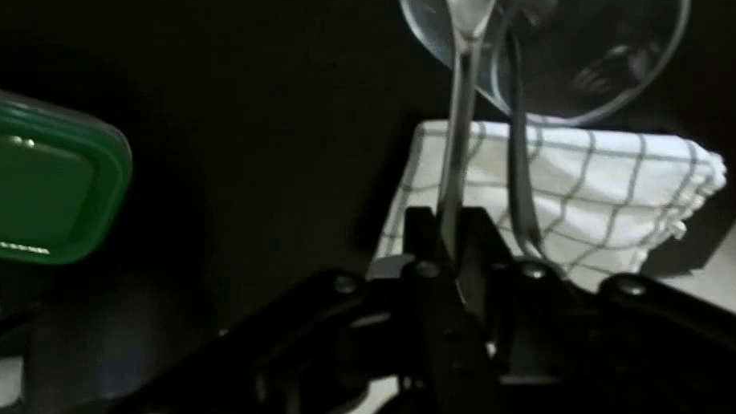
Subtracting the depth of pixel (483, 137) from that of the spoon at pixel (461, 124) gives -19.0 centimeters.
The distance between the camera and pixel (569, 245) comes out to 42.6 centimeters.
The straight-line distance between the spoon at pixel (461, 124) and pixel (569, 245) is 29.4 centimeters.
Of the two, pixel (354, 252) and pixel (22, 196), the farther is pixel (354, 252).
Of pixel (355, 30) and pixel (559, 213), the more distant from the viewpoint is pixel (559, 213).
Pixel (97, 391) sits 27.4 centimeters from the camera.
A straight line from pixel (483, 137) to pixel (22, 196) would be 24.7 centimeters long.
